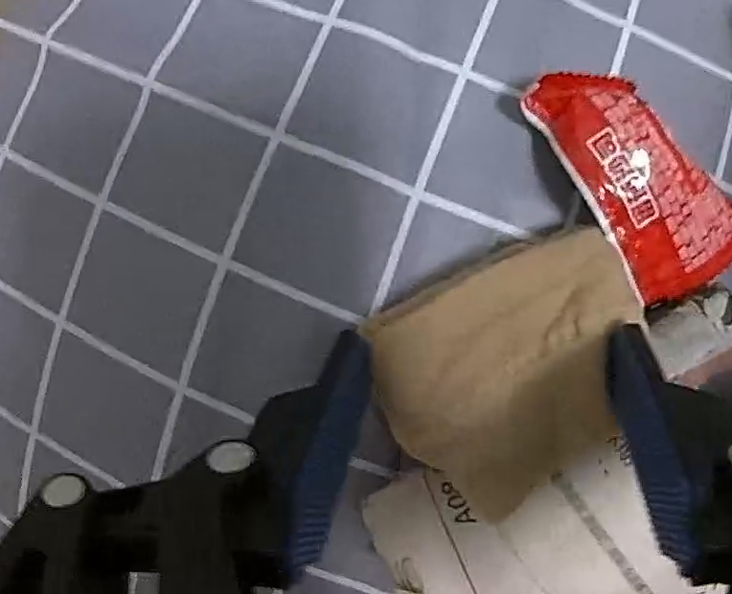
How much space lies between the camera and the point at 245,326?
14.2cm

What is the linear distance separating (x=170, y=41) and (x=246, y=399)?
9.5 centimetres

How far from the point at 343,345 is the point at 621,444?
67 mm

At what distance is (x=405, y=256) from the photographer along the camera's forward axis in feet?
0.464

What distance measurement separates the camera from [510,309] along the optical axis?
120mm

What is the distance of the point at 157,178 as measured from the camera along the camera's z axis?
0.143m

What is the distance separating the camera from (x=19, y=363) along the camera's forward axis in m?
0.144

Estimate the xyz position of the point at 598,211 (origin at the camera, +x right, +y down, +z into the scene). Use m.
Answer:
(0.053, -0.019, 0.126)

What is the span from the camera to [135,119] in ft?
0.468

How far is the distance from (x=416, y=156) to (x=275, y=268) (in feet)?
0.145

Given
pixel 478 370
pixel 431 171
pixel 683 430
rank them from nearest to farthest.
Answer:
pixel 683 430
pixel 478 370
pixel 431 171

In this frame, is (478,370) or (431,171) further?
(431,171)

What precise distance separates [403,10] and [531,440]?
0.363 feet

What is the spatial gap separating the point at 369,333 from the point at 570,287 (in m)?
0.045

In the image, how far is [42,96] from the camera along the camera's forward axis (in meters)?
0.143

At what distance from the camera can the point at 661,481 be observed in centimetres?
8.0

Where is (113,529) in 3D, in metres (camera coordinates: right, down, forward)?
(-0.039, 0.035, 0.078)

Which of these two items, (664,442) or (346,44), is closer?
(664,442)

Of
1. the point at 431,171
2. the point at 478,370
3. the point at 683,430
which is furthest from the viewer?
the point at 431,171

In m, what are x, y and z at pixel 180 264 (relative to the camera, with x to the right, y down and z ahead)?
(-0.047, -0.007, 0.143)

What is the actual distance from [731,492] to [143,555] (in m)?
0.084

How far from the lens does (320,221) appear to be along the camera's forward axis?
14.2 cm

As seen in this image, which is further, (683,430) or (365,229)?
(365,229)
